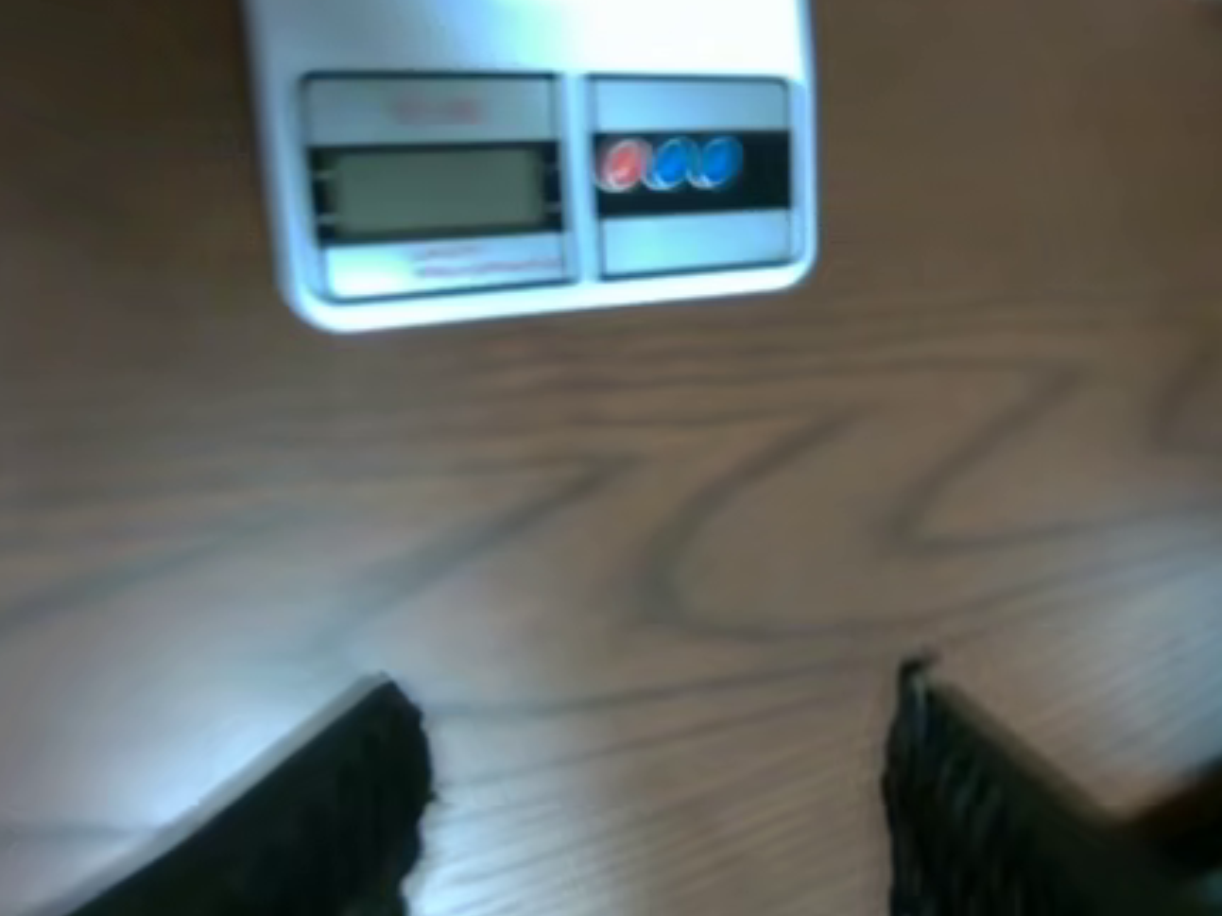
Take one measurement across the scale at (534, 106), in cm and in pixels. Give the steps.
True size ≈ 15.3 cm
Opposite edges: (258, 118), (810, 77)
Apparent size = sqrt((810 - 258)^2 + (118 - 77)^2) = 554 px
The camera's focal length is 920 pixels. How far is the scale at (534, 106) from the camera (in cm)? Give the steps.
Distance = focal length * true size / apparent size = 920 * 15.3 / 554 = 25.4 cm
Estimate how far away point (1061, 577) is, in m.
0.36
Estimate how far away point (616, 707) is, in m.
0.28
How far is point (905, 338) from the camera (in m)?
0.32
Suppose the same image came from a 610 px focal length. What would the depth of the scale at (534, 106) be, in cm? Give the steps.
Distance = focal length * true size / apparent size = 610 * 15.3 / 554 = 16.8 cm
